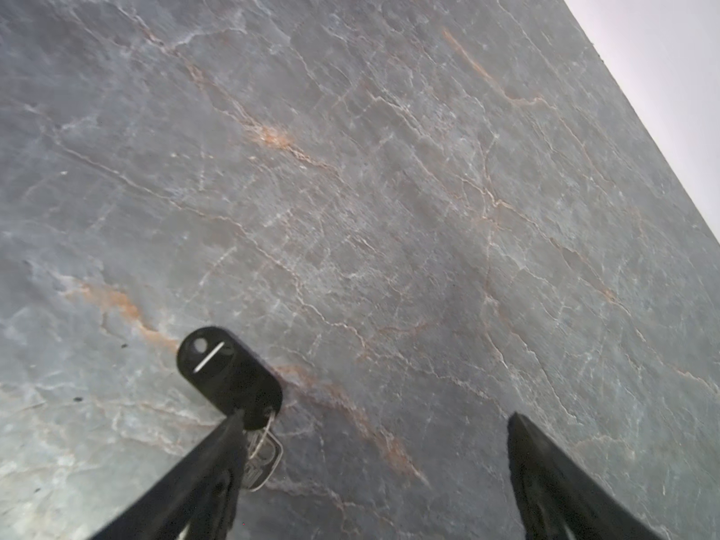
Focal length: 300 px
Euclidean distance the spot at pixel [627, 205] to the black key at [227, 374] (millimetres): 349
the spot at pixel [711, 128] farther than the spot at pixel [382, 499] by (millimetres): 152
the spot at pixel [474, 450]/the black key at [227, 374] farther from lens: spot at pixel [474, 450]
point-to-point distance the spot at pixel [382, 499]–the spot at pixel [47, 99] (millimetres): 222
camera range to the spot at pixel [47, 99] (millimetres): 133
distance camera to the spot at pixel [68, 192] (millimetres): 129
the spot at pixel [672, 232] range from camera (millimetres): 287
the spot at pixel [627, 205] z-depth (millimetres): 268
